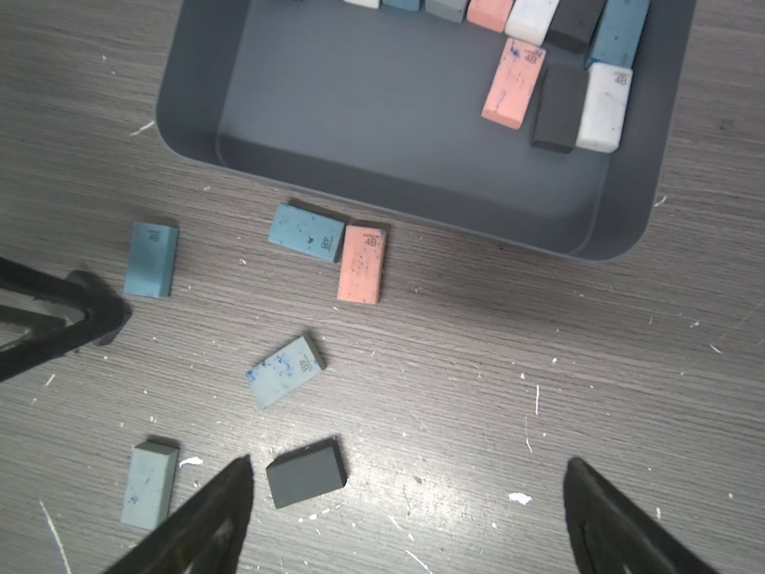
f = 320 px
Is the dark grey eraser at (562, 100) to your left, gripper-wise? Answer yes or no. No.
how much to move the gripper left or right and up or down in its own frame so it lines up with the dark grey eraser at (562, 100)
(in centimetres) 8.6 cm right / 9.6 cm up.
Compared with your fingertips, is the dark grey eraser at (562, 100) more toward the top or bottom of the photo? Top.
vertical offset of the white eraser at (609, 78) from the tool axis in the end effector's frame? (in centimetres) 10.7 cm up.
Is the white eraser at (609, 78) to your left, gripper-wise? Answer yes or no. No.
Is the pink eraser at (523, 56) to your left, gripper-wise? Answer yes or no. No.
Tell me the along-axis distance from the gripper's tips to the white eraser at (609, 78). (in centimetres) About 16.3 cm.
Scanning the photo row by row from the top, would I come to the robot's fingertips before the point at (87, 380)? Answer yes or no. No.
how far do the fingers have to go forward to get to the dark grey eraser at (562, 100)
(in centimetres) About 15.8 cm.
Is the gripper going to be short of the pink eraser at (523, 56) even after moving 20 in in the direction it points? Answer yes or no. No.
